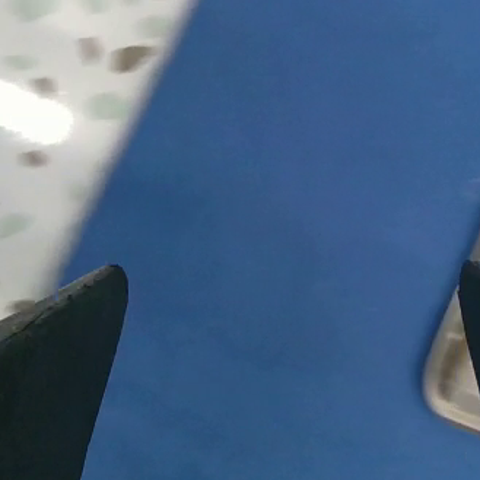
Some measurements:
[INFO] forward TCP travel left to the blue cloth at x=362, y=85: 18.1 cm
[INFO] the blue cloth at x=362, y=85 lateral side relative to the gripper: right
